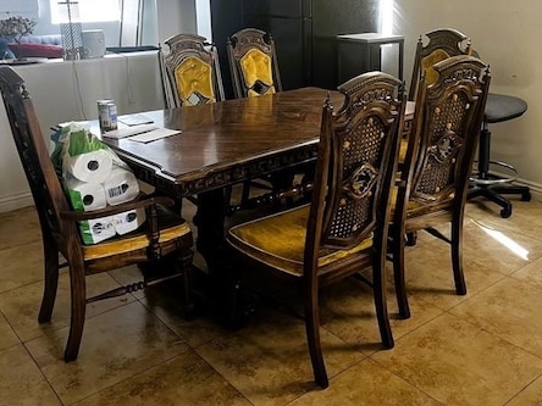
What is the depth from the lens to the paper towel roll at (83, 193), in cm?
207.4
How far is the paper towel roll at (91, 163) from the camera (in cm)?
207.8
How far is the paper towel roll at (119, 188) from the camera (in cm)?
214.3
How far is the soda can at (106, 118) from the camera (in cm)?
258.4
